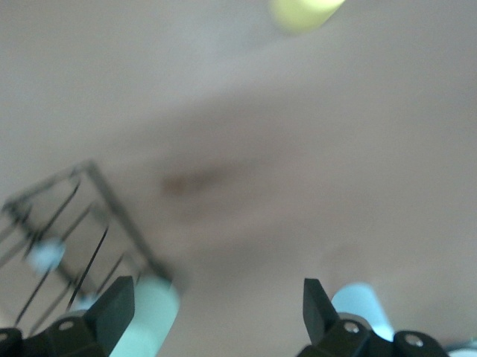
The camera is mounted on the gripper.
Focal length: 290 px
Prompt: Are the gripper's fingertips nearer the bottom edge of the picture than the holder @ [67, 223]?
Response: yes

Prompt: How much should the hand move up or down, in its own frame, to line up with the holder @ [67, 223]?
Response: down: 0.031 meters

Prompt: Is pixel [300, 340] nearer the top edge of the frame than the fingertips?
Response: no

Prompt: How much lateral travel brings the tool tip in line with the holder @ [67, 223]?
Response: left: 0.234 meters

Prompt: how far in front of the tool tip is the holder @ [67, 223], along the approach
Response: 0.245 meters

